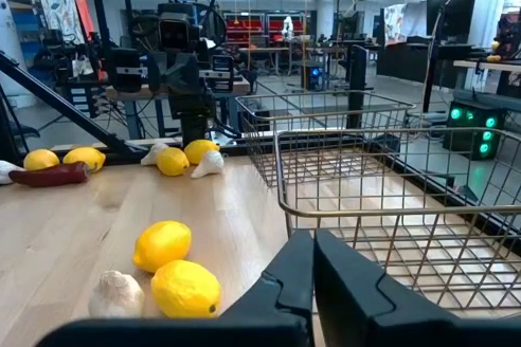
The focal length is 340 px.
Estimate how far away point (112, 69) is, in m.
0.503
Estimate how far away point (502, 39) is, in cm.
304.6
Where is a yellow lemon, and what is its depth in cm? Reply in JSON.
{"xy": [184, 285], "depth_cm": 29.1}
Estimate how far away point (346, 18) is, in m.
4.514
